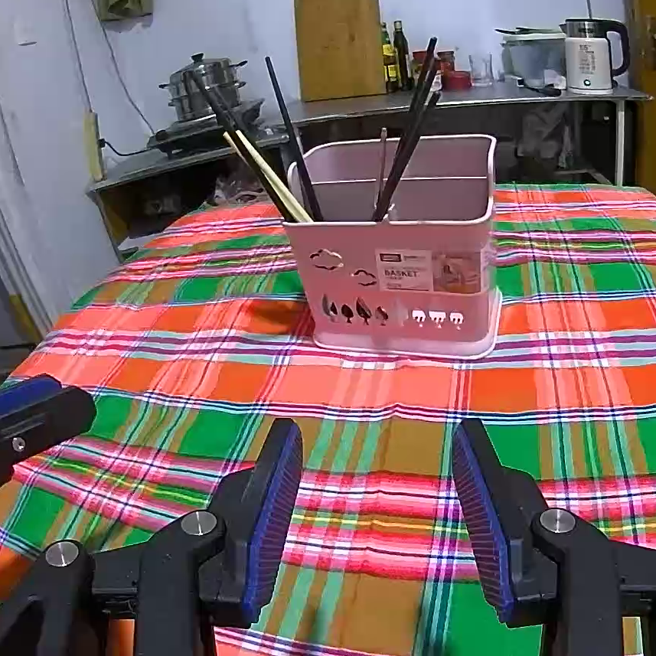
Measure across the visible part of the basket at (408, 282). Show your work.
True size ≈ 14.0 cm
Opposite edges: (294, 252), (491, 245)
Apparent size = √((491 − 294)² + (252 − 245)²) = 197 px
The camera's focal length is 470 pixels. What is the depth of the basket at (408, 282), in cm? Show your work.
Depth = focal length × true size / apparent size = 470 × 14.0 / 197 = 33.4 cm
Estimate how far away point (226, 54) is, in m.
1.573
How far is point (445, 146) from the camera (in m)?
0.349
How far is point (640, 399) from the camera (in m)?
0.270
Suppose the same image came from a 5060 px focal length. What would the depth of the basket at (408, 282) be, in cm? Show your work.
Depth = focal length × true size / apparent size = 5060 × 14.0 / 197 = 359.6 cm
